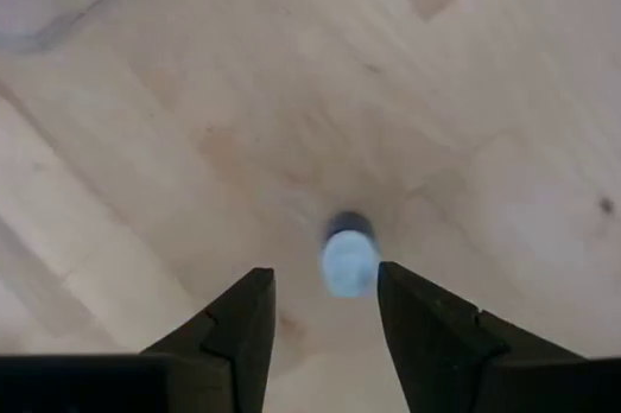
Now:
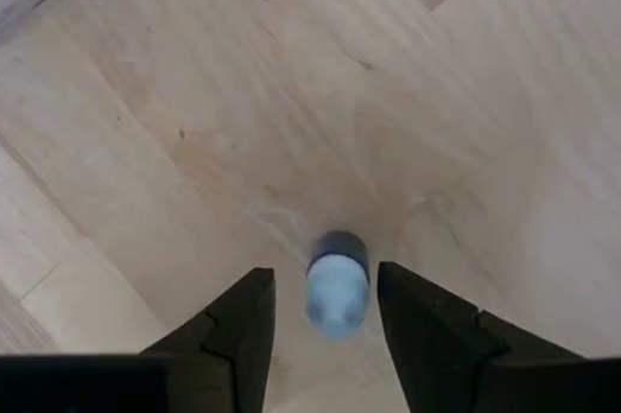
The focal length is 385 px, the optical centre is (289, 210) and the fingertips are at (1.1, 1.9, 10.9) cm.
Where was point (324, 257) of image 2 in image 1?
[339, 233]
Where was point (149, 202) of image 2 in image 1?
[180, 190]
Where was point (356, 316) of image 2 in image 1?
[368, 278]
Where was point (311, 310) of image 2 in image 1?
[330, 274]
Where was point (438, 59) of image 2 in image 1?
[434, 63]
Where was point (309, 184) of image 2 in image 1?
[323, 171]
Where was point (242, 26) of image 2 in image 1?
[264, 34]
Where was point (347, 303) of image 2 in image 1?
[359, 268]
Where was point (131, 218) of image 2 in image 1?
[164, 205]
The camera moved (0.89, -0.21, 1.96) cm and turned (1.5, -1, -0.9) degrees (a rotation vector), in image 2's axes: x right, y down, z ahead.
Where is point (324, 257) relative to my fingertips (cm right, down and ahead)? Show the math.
Same point in image 1: (339, 233)
Lens distortion: small
Corrected for the turn = (339, 233) rotated by (-1.5, 1, 0.9) degrees = (346, 244)
Parallax in x = 346 - 324 = 22 px
Pixels from centre = 346 - 289 = 57 px
Depth = (focal length × move right - pixels from centre × move ahead) / parallax = (385 × 0.89 - 57 × 1.96) / 22 = (342.65 - 111.72) / 22 = 230.93 / 22 = 10.5 cm
Right of the camera = (x - centre x) × depth / focal length = (324 - 289) × 10.5 / 385 = 1.0 cm
Down from the camera = (y - centre y) × depth / focal length = (257 - 210) × 10.5 / 385 = 1.3 cm
Offset = (right, down, depth) - fingertips = (1.0, 1.3, 10.5) - (1.1, 1.9, 10.9) = (-0.1, -0.6, -0.4) cm
Would closing now pinch that exact spot? yes
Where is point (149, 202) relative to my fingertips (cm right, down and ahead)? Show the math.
Same point in image 1: (180, 190)
Lens distortion: small
Corrected for the turn = (180, 190) rotated by (-1.5, 1, 0.9) degrees = (188, 199)
Parallax in x = 188 - 149 = 39 px
Pixels from centre = 188 - 289 = -101 px
Depth = (focal length × move right - pixels from centre × move ahead) / parallax = (385 × 0.89 - (-101) × 1.96) / 39 = (342.65 - (-197.96)) / 39 = 540.61 / 39 = 13.9 cm
Right of the camera = (x - centre x) × depth / focal length = (149 - 289) × 13.9 / 385 = -5.1 cm
Down from the camera = (y - centre y) × depth / focal length = (202 - 210) × 13.9 / 385 = -0.3 cm
Offset = (right, down, depth) - fingertips = (-5.1, -0.3, 13.9) - (1.1, 1.9, 10.9) = (-6.2, -2.2, 3.0) cm
Would closing now pinch that exact spot? no
